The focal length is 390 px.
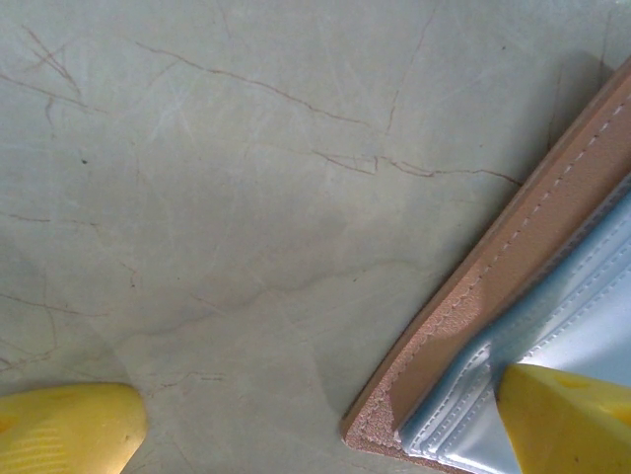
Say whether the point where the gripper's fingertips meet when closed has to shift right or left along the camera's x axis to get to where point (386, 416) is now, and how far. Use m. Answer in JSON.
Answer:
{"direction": "right", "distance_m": 0.018}

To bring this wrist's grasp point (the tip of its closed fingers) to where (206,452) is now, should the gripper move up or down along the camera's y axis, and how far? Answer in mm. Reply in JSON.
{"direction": "down", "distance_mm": 18}

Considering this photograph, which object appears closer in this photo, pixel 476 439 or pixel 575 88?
pixel 575 88

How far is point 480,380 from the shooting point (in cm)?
9.1

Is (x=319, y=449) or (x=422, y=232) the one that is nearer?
(x=422, y=232)

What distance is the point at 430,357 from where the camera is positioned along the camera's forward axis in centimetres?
8.9

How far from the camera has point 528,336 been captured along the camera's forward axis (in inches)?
3.38

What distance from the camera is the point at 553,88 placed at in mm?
70

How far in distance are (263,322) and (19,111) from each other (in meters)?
0.06

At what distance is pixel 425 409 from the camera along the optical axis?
0.307 ft

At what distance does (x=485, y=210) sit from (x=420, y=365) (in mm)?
38

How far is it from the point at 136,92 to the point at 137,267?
3.2 cm

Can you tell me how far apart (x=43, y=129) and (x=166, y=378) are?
55 millimetres

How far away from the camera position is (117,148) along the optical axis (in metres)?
0.07

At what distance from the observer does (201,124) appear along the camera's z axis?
2.58 inches

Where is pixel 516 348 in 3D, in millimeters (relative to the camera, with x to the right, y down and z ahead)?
(47, 25, 87)

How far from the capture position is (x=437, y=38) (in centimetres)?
6.5

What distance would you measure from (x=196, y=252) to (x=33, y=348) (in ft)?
0.13

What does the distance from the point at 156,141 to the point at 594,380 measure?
96 mm

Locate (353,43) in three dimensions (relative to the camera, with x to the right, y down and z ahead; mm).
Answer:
(7, -32, 63)

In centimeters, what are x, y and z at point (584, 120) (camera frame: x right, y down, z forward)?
(5.0, -2.2, 7.0)

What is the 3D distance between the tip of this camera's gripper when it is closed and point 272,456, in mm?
23

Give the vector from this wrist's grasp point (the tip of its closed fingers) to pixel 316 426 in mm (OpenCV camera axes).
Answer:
(1, 11, 3)

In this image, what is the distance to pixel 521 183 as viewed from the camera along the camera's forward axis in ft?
0.25
